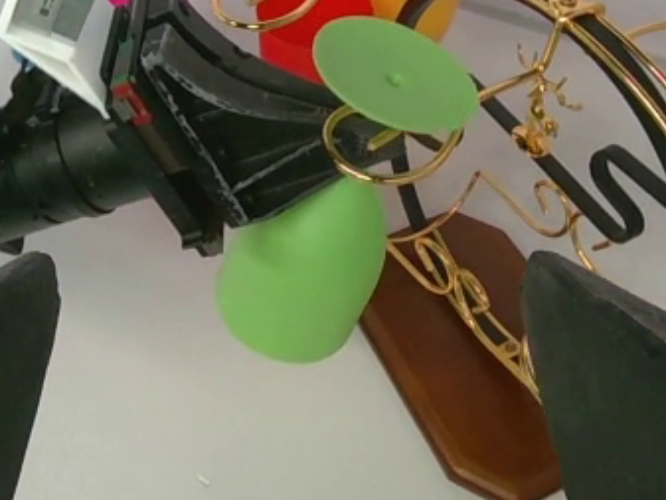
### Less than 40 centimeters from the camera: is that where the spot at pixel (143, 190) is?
yes

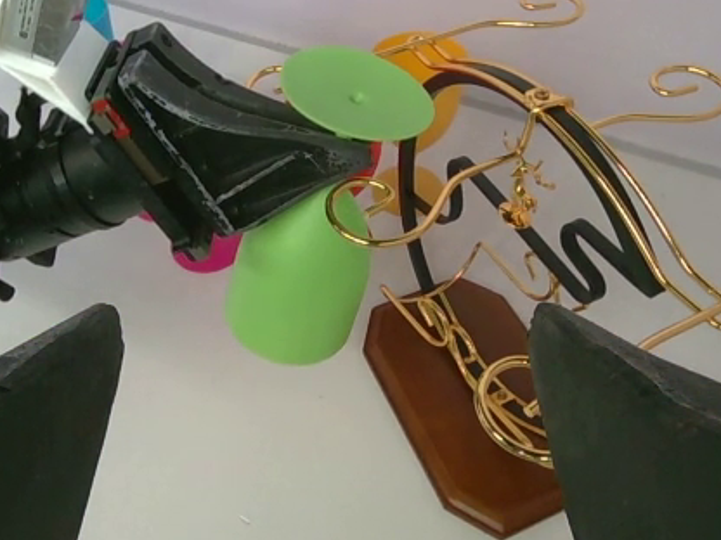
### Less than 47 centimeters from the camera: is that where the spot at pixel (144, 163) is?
yes

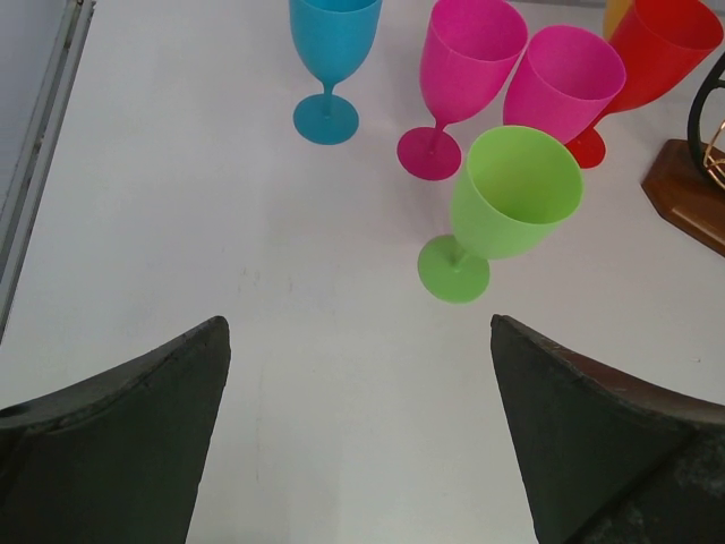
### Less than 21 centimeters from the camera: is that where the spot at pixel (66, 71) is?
no

